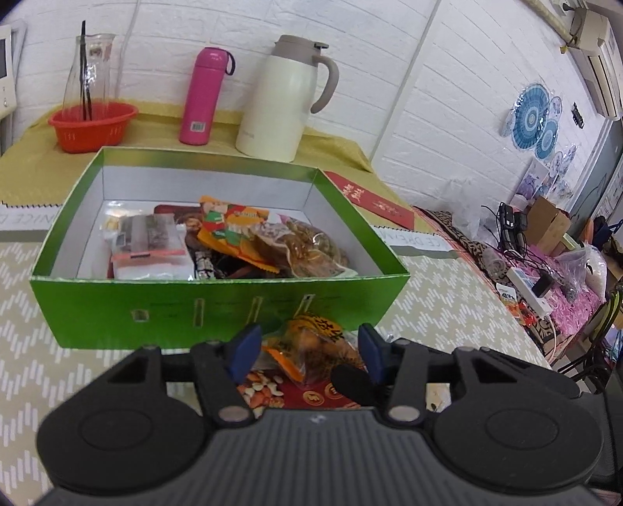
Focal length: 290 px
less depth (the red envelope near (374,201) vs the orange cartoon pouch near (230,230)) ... the orange cartoon pouch
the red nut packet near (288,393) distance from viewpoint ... 17.6 cm
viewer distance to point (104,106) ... 35.0 cm
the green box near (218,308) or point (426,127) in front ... the green box near (218,308)
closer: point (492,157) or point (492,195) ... point (492,157)
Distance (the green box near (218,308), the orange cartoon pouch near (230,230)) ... 9.2 cm
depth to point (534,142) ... 95.8 cm
